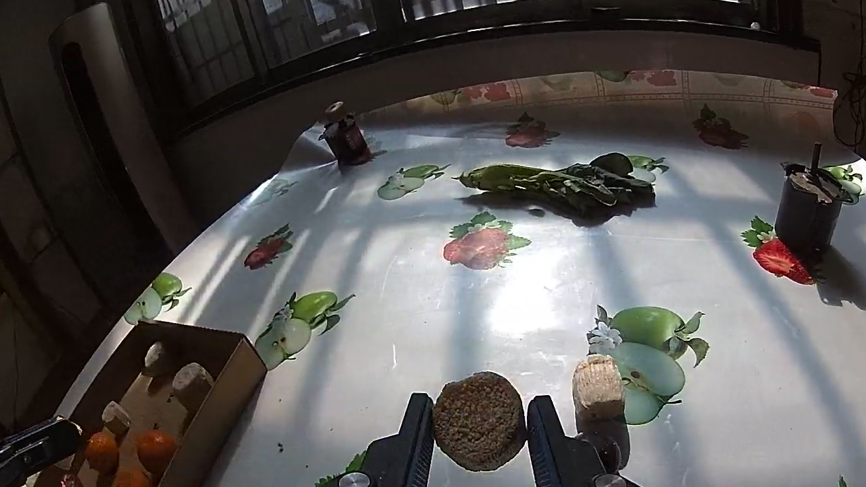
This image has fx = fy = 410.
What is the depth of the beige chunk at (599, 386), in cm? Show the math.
Physical size ≈ 2.5 cm
Opposite edges: (572, 388), (622, 385)
Size in the image = sqrt((622 - 572)^2 + (388 - 385)^2) = 50 px
Distance = focal length * physical size / size in the image = 410 * 2.5 / 50 = 20.5 cm
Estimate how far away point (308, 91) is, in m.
1.226
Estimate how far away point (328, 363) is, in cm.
27.3
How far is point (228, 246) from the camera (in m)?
0.474
